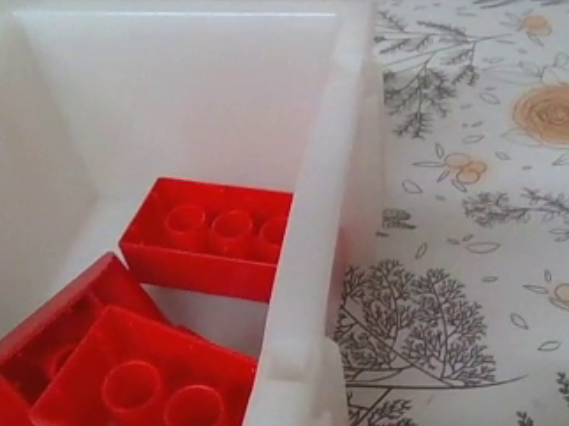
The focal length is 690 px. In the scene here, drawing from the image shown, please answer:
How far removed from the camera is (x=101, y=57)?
0.221 metres

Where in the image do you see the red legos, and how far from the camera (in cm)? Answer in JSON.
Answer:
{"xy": [136, 400], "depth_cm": 15.8}

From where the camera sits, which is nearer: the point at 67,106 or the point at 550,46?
the point at 67,106

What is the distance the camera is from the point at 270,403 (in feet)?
0.370

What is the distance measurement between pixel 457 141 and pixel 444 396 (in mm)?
115

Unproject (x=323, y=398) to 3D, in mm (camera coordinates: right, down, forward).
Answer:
(7, 33, 120)

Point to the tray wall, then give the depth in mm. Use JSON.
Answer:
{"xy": [295, 347], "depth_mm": 120}

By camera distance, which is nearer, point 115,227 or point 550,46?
point 115,227

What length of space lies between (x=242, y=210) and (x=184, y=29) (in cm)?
5.8

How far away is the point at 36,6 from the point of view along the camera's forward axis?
219 mm

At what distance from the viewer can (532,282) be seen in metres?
0.216

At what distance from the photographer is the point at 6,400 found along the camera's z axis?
0.173 m

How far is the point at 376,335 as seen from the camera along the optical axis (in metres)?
0.211

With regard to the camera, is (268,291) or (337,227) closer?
(337,227)

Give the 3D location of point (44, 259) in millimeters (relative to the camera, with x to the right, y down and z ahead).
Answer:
(-78, 16, 234)

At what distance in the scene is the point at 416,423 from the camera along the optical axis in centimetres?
18.8

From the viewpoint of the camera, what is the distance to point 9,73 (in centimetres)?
21.5

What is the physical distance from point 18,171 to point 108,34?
1.97 inches
